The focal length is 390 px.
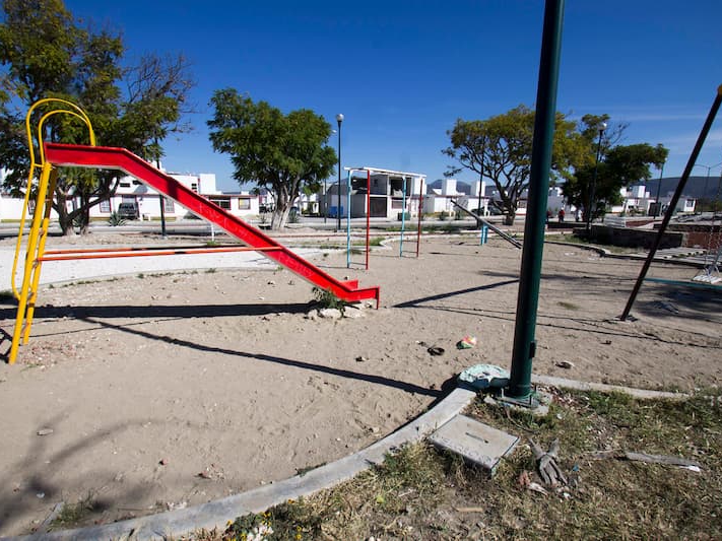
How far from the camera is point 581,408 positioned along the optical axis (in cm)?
310

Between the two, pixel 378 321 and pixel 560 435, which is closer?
pixel 560 435

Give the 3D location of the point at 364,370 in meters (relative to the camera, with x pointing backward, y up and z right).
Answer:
(-3.93, -1.01, 0.03)

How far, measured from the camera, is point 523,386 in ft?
10.1

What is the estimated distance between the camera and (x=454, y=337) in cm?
488

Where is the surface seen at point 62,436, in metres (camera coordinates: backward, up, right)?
(-2.77, -1.20, -2.15)

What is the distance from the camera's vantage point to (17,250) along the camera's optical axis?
13.1 ft

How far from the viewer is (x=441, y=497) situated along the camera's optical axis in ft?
7.14

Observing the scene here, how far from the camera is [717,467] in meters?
2.45

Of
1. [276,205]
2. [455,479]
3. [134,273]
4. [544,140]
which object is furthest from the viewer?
[276,205]

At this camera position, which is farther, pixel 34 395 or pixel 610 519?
pixel 34 395

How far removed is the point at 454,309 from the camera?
6171 mm

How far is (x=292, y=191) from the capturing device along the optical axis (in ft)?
72.3

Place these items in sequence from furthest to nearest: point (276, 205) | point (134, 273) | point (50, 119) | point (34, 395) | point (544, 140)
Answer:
point (276, 205) > point (50, 119) > point (134, 273) > point (34, 395) > point (544, 140)

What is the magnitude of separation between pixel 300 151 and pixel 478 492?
66.0 ft

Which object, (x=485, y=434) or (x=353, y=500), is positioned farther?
(x=485, y=434)

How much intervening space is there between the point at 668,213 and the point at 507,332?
2396 mm

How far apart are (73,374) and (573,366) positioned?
4.95 meters

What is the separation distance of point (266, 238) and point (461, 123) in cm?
2634

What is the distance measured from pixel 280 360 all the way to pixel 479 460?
240cm

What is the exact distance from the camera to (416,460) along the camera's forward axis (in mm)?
2443

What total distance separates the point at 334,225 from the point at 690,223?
20.0m

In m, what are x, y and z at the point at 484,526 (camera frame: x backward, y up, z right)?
(-1.99, -1.29, 0.62)
